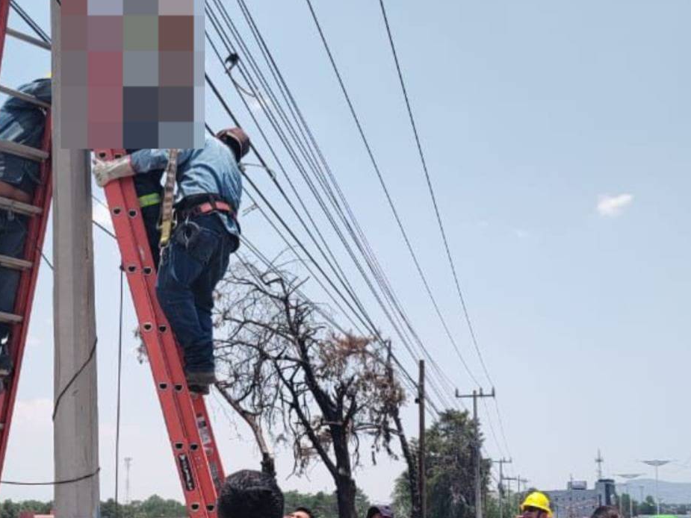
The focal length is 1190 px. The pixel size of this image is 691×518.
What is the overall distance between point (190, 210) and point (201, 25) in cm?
122

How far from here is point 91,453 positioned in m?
7.09

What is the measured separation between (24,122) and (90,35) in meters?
1.08

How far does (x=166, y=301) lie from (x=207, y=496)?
1179 mm

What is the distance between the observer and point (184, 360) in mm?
7148

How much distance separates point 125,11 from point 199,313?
1940 millimetres

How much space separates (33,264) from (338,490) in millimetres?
24009

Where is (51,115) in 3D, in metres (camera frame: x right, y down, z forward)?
(-1.92, -0.94, 7.63)

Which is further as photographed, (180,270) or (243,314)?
(243,314)

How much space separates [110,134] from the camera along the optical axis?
708 centimetres

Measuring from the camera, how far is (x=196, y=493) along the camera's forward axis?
22.7 ft

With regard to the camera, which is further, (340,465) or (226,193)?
(340,465)

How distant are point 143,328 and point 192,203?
82cm

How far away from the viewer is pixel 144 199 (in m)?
7.39

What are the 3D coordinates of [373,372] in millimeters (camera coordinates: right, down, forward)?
(767, 3123, 32777)

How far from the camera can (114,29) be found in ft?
23.9

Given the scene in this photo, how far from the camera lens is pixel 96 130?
7096mm

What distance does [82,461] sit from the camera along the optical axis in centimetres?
704

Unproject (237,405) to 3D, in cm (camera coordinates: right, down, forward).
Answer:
(-254, 344, 2776)

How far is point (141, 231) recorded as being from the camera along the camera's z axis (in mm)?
7270
